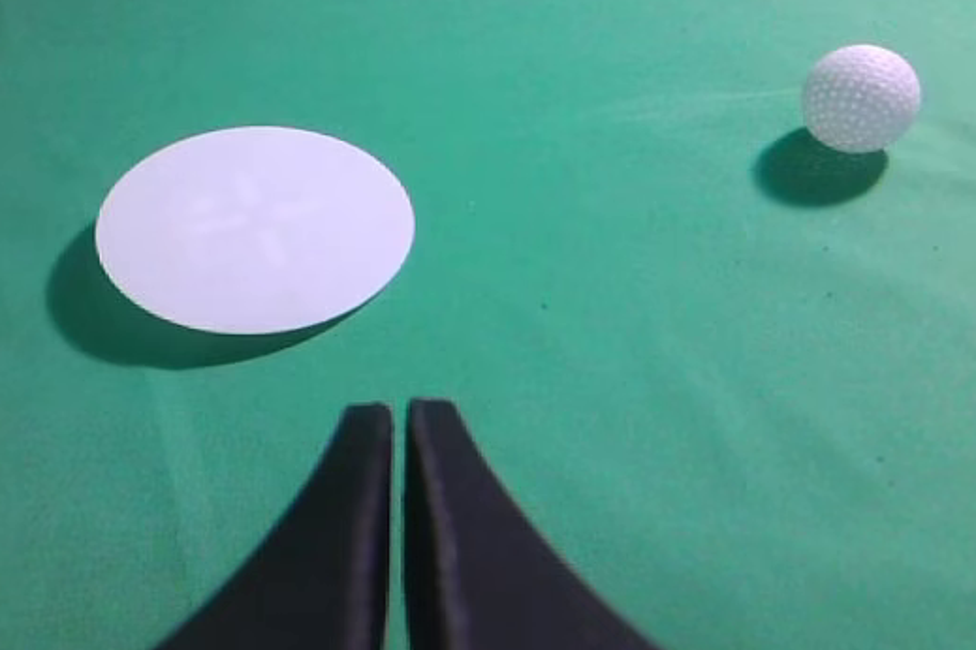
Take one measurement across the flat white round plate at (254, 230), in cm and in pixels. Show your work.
True size ≈ 11.8 cm
Edges: (96, 230), (414, 230)
Size in pixels = 414 - 96 = 318 px
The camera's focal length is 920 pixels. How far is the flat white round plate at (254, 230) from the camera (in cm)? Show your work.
Depth = focal length * true size / size in pixels = 920 * 11.8 / 318 = 34.1 cm
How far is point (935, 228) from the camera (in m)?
0.321
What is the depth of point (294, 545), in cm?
8.3
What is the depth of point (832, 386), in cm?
27.4
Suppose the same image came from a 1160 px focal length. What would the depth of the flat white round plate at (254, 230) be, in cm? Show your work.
Depth = focal length * true size / size in pixels = 1160 * 11.8 / 318 = 43.0 cm
